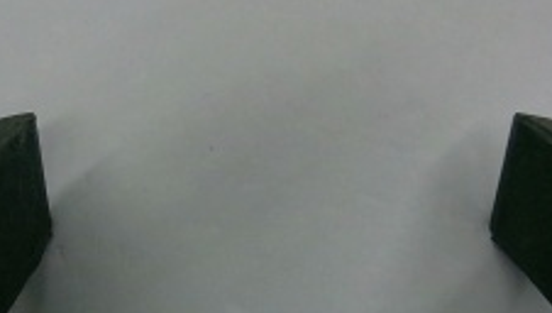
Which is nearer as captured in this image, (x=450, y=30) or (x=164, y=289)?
(x=164, y=289)

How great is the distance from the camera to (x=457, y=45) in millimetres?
135

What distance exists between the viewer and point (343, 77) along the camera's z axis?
12.8cm

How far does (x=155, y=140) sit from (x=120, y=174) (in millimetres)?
11

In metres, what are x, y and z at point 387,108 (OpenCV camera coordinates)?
(0.025, -0.011, 0.126)

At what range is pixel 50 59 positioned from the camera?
0.409ft

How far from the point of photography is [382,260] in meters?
0.110

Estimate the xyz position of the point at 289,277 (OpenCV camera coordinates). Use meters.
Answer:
(0.002, 0.024, 0.107)

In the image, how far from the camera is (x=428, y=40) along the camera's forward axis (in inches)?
5.29

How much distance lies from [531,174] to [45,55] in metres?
0.108

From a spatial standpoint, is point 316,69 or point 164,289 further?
point 316,69

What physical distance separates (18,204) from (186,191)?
35 mm

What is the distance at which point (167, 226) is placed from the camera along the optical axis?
11.1cm

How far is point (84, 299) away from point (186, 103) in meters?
0.048

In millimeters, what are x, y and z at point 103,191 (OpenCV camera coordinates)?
(-38, 8, 113)

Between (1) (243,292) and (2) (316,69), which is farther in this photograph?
(2) (316,69)

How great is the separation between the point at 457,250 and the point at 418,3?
65mm

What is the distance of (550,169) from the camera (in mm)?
86

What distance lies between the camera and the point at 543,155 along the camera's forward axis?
0.288 feet

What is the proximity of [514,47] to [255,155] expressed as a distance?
7.1 cm

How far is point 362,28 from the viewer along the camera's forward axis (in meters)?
0.135
